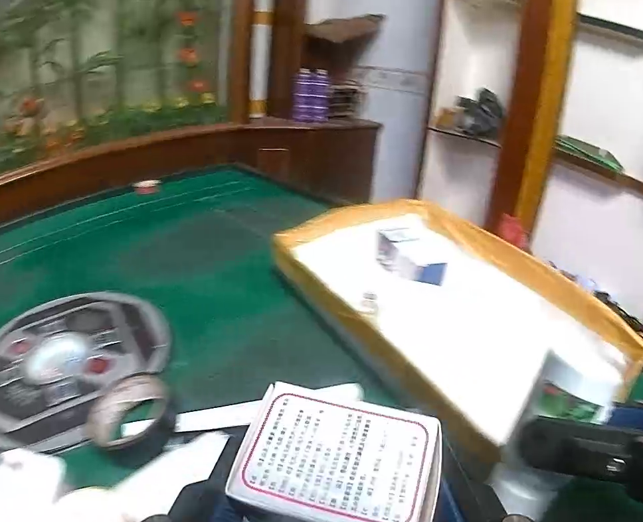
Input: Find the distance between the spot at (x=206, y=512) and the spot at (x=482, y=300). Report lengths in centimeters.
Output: 29.9 cm
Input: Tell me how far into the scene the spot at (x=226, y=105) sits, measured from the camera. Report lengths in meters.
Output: 1.443 m
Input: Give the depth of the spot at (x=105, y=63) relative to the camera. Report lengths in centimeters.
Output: 111.0 cm
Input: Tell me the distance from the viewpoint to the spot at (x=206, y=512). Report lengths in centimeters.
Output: 7.6 cm
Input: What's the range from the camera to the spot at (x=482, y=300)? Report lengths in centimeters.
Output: 32.6 cm
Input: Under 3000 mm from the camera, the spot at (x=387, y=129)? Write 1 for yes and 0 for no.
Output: 1
